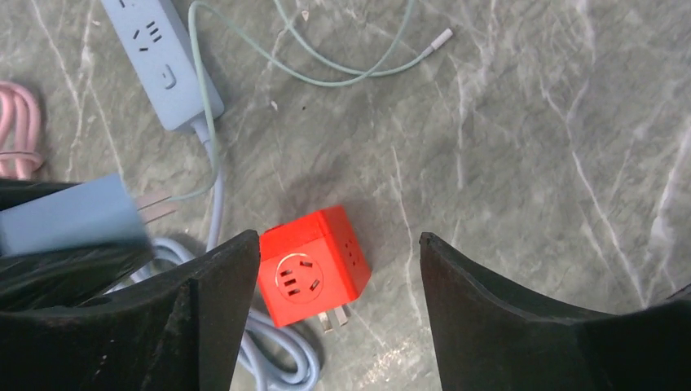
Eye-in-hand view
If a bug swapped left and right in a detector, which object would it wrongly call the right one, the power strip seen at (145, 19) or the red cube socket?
The power strip
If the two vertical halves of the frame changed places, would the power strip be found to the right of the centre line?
Yes
